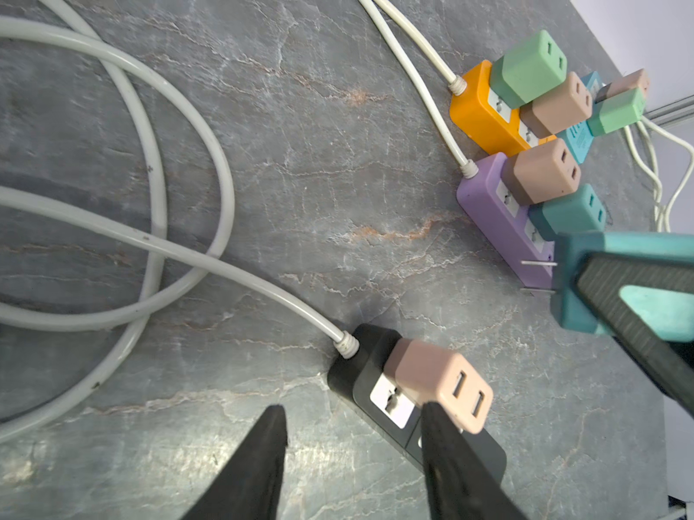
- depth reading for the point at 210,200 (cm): 16.9
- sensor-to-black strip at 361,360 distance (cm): 18.0
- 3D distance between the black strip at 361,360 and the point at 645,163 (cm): 73.8
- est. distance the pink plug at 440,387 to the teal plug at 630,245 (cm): 9.7
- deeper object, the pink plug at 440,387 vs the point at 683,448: point at 683,448
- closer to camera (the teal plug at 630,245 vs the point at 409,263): teal plug at 630,245
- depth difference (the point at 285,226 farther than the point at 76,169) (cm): 5.0
